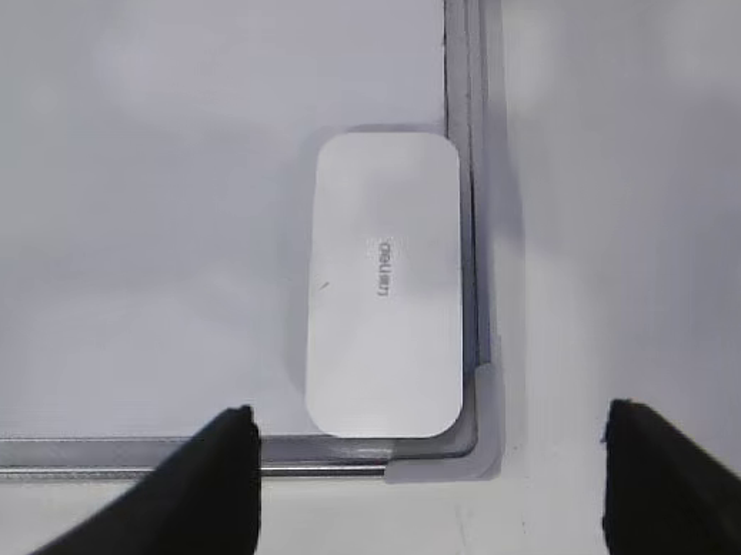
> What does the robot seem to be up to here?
Picking up a whiteboard eraser
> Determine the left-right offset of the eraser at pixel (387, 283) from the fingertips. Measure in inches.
Just about 0.6 inches left.
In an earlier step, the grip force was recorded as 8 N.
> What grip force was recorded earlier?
The recorded grip force was 8 N.
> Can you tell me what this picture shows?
A white eraser with rounded corners rests on the corner of a grey-framed whiteboard, with two dark gripper fingers at the bottom of the view.
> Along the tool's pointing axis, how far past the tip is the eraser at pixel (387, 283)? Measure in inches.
6.5 inches forward.
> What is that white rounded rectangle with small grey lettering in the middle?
It looks like a whiteboard eraser.
